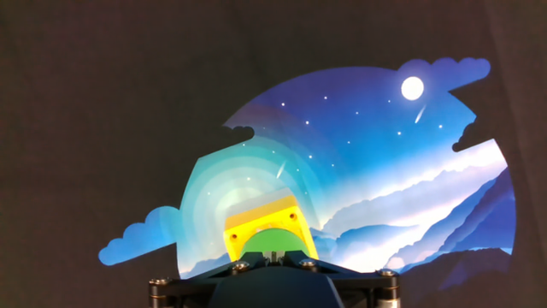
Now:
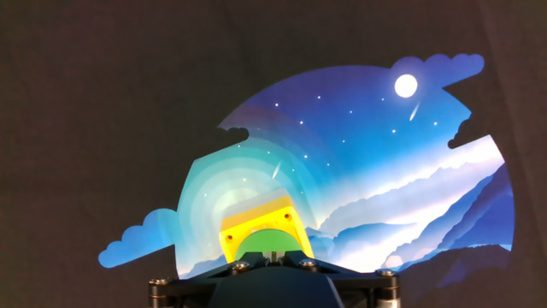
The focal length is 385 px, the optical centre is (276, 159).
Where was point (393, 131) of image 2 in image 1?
[398, 133]
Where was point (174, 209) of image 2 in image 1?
[177, 207]
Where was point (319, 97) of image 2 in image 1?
[325, 97]
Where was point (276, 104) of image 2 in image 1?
[282, 104]
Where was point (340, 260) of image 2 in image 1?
[342, 261]
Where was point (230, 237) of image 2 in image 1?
[234, 236]
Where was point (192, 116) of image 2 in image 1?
[197, 114]
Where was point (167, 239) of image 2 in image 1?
[169, 238]
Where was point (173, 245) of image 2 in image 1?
[174, 243]
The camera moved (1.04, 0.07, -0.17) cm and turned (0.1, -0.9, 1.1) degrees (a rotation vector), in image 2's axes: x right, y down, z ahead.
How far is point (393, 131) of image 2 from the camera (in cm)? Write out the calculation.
Match in image 1: (398, 133)
Lens distortion: small
With the camera's turn undone = (398, 133) rotated by (-0.1, 0.9, -1.1) degrees = (404, 131)
Shift in x = 404 - 393 = 11 px
Pixels from centre = 404 - 276 = 128 px
Depth = (focal length · move right - pixels from centre · move ahead) / shift = (385 · 1.04 - 128 · (-0.17)) / 11 = (400.4 - (-21.76)) / 11 = 422.16 / 11 = 38.4 cm
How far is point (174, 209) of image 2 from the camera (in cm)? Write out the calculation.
Match in image 1: (177, 207)
Lens distortion: small
With the camera's turn undone = (177, 207) rotated by (-0.1, 0.9, -1.1) degrees = (184, 209)
Shift in x = 184 - 174 = 10 px
Pixels from centre = 184 - 276 = -92 px
Depth = (focal length · move right - pixels from centre · move ahead) / shift = (385 · 1.04 - (-92) · (-0.17)) / 10 = (400.4 - 15.64) / 10 = 384.76 / 10 = 38.5 cm
